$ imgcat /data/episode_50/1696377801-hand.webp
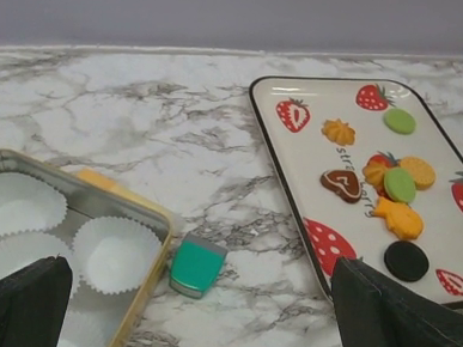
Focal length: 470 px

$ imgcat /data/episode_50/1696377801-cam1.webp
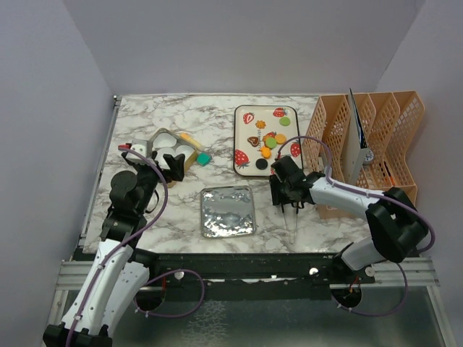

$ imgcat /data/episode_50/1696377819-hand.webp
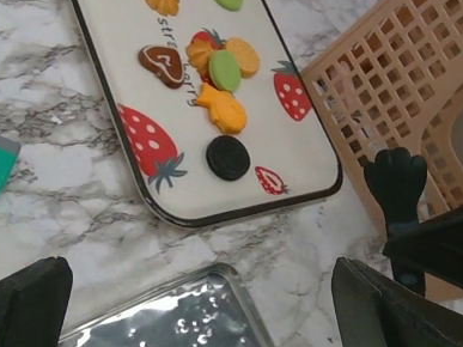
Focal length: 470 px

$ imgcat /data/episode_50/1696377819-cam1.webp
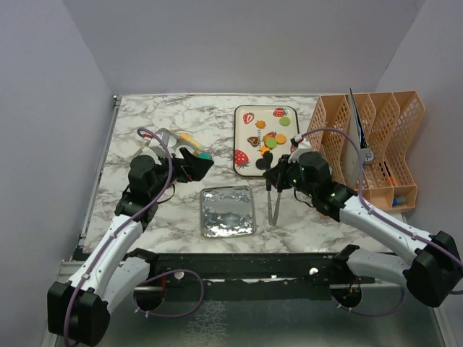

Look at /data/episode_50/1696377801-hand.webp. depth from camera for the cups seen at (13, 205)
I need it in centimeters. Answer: 42.7 cm.
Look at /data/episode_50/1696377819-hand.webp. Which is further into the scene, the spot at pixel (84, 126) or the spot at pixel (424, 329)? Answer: The spot at pixel (84, 126) is farther.
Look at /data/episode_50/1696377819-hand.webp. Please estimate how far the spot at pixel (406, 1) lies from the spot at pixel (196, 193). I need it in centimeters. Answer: About 28.7 cm, straight-line.
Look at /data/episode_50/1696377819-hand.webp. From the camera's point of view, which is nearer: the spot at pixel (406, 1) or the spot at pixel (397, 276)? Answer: The spot at pixel (397, 276) is the nearer one.
